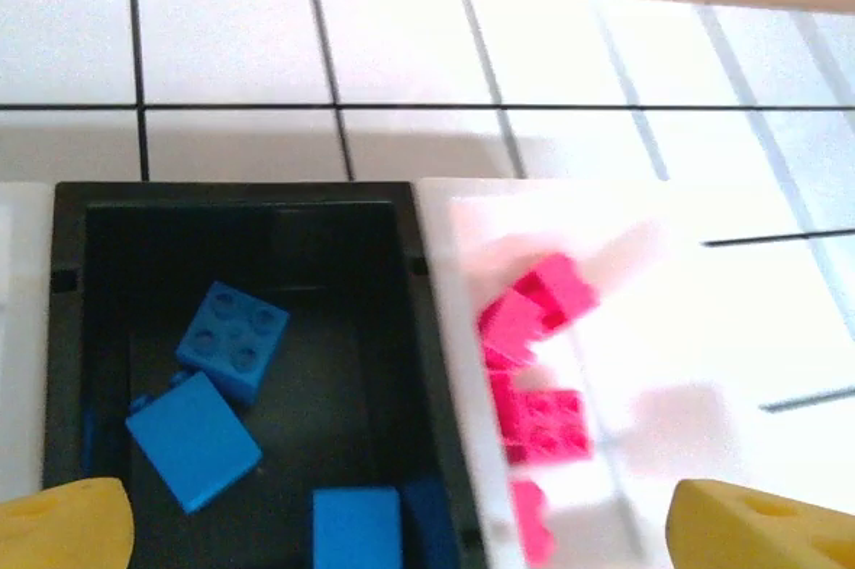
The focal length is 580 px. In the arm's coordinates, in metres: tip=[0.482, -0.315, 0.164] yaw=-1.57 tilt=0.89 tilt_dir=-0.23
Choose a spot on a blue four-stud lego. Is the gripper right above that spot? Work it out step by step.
Blue four-stud lego: at (357, 520)
Spot straight below the gripper: (291, 527)
Gap right in the picture: about 0.021 m
Gap up in the picture: about 0.002 m
Picture right, in the arm's axes = (cos(yaw), sin(yaw)) = (cos(-1.57), sin(-1.57)) = (0.001, -1.000)
Picture up, in the arm's axes = (-sin(yaw), cos(yaw)) = (1.000, 0.001)
Move = gap right * picture right + gap up * picture up = 0.021 * (0.001, -1.000) + 0.002 * (1.000, 0.001) = (0.002, -0.021) m
Target = tip + move = (0.482, -0.315) + (0.002, -0.021) = (0.484, -0.336) m
Distance to move = sqrt(0.002^2 + (-0.021)^2) = 0.021 m
Lined up (within 0.02 m)? 0.021 >= 0.02, so no
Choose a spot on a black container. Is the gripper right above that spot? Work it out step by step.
Black container: at (354, 407)
Spot straight below the gripper: (291, 527)
Gap right in the picture: about 0.024 m
Gap up in the picture: about 0.050 m
Picture right, in the arm's axes = (cos(yaw), sin(yaw)) = (cos(-1.57), sin(-1.57)) = (0.001, -1.000)
Picture up, in the arm's axes = (-sin(yaw), cos(yaw)) = (1.000, 0.001)
Move = gap right * picture right + gap up * picture up = 0.024 * (0.001, -1.000) + 0.050 * (1.000, 0.001) = (0.050, -0.024) m
Target = tip + move = (0.482, -0.315) + (0.050, -0.024) = (0.532, -0.339) m
Distance to move = sqrt(0.050^2 + (-0.024)^2) = 0.055 m
Lined up (within 0.02 m)? 0.055 >= 0.02, so no
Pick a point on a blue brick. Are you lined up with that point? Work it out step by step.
Blue brick: at (190, 433)
Spot straight below the gripper: (291, 527)
Gap right in the picture: about -0.041 m
Gap up in the picture: about 0.030 m
Picture right, in the arm's axes = (cos(yaw), sin(yaw)) = (cos(-1.57), sin(-1.57)) = (0.001, -1.000)
Picture up, in the arm's axes = (-sin(yaw), cos(yaw)) = (1.000, 0.001)
Move = gap right * picture right + gap up * picture up = -0.041 * (0.001, -1.000) + 0.030 * (1.000, 0.001) = (0.030, 0.041) m
Target = tip + move = (0.482, -0.315) + (0.030, 0.041) = (0.512, -0.274) m
Distance to move = sqrt(0.030^2 + 0.041^2) = 0.051 m
Lined up (within 0.02 m)? 0.051 >= 0.02, so no
